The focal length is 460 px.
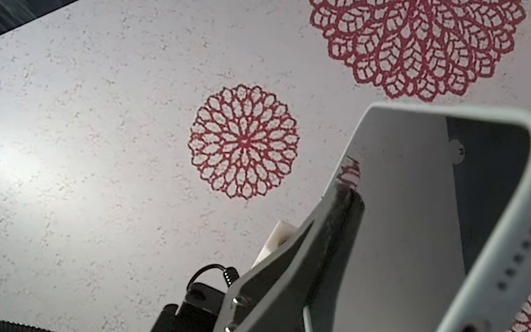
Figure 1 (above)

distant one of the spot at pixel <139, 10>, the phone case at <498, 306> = The spot at pixel <139, 10>.
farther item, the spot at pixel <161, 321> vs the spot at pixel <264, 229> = The spot at pixel <264, 229>.
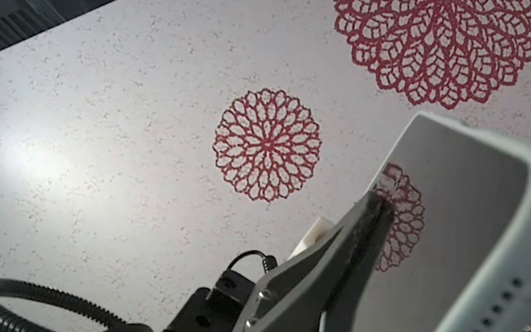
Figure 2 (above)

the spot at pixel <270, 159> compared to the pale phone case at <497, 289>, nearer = The pale phone case at <497, 289>.
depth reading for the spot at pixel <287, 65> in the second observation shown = 0.77 m.
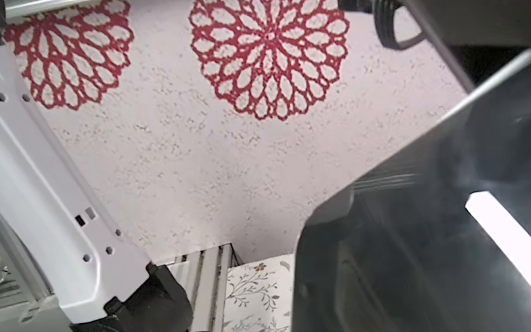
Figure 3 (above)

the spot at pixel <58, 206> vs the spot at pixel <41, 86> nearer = The spot at pixel <58, 206>.
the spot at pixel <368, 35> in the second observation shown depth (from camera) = 0.78 m.
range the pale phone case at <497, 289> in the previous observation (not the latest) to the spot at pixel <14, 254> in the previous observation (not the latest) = 0.79 m.
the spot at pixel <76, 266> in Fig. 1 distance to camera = 0.71 m.
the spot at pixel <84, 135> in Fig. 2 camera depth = 0.77 m.
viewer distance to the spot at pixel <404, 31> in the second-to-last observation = 0.77 m.
